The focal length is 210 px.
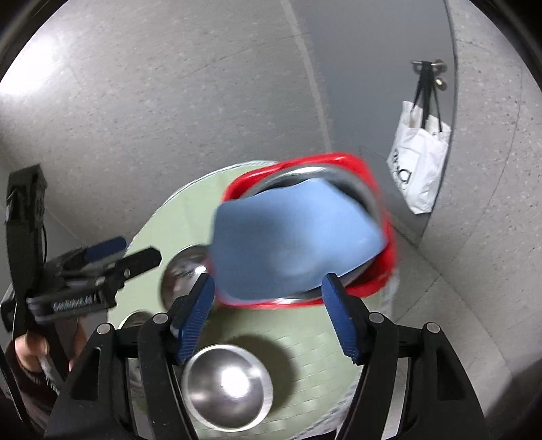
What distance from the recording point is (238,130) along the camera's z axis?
112.8 cm

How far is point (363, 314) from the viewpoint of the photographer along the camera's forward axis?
2.95 inches

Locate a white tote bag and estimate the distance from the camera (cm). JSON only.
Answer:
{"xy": [420, 166], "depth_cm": 60.1}

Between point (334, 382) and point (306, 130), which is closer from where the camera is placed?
point (334, 382)

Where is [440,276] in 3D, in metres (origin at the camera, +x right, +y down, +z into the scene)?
(1.052, 0.302, 0.891)

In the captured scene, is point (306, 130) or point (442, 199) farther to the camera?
point (306, 130)

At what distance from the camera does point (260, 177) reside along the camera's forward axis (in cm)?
32.5

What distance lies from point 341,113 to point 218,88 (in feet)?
2.531

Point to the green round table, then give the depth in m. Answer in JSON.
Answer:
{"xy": [305, 342], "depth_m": 0.233}

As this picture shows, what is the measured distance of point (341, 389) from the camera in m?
0.181

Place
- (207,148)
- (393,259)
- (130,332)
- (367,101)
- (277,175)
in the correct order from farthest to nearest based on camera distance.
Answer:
(207,148) > (367,101) > (277,175) > (393,259) > (130,332)

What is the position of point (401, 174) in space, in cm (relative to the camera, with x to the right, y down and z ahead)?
(55.9, -21.0, 69.9)

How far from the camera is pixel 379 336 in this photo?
6.0cm

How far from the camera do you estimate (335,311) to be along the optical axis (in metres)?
0.090

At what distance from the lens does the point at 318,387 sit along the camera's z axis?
0.193 metres

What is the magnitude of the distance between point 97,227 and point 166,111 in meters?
0.872

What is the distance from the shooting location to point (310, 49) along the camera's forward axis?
920 millimetres

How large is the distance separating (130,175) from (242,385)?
118.0 cm

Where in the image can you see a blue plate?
(291, 244)

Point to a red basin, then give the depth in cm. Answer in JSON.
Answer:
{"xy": [386, 271], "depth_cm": 17.4}

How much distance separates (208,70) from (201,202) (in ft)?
2.812
